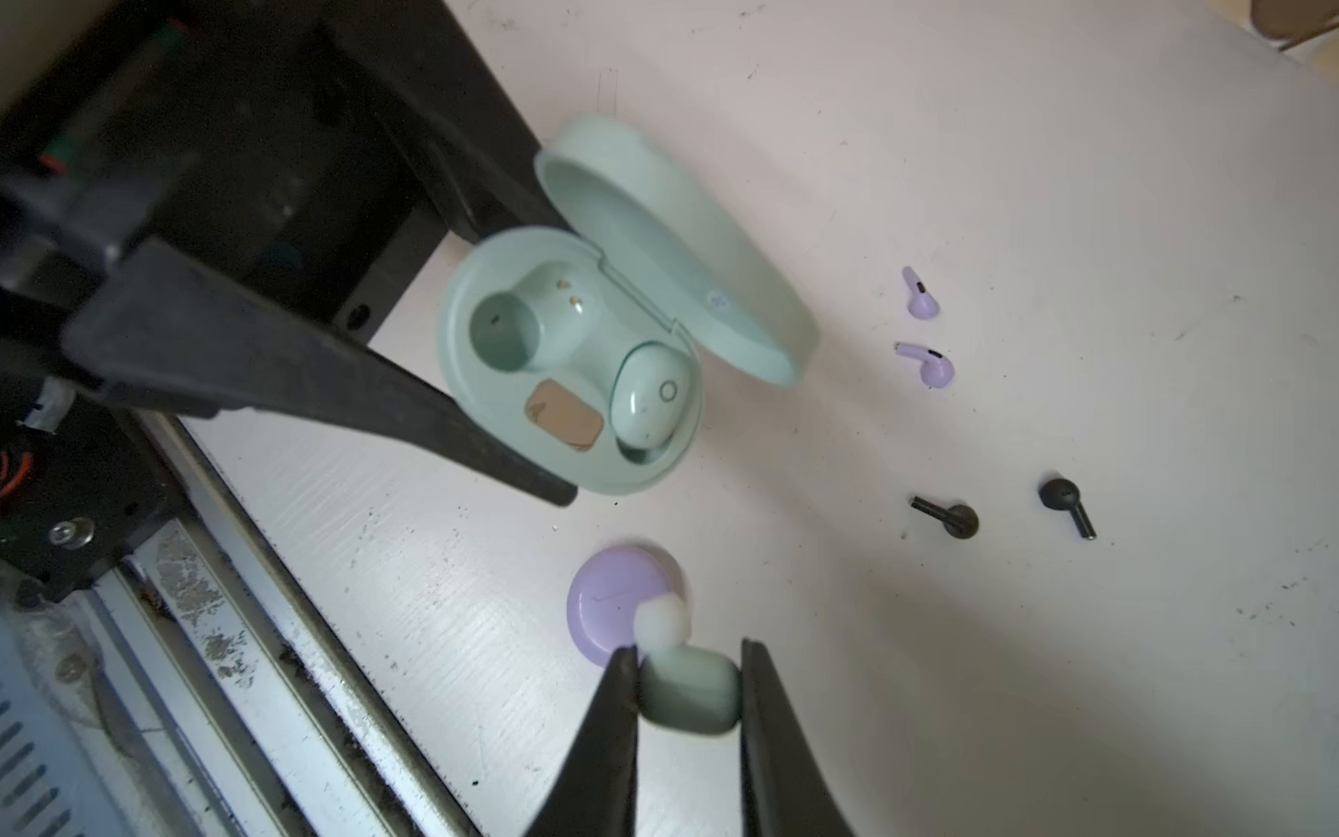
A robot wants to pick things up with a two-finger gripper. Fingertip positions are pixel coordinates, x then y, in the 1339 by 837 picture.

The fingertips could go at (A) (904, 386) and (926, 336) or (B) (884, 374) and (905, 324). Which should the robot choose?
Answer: A

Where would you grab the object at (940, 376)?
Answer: [[907, 388], [936, 342]]

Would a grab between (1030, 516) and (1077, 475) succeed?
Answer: Yes

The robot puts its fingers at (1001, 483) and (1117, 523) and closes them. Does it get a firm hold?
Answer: No

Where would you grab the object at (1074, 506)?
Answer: [[1056, 444], [1061, 568]]

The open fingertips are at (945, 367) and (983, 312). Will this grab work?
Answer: No

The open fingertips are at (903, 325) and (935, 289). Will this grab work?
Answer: Yes

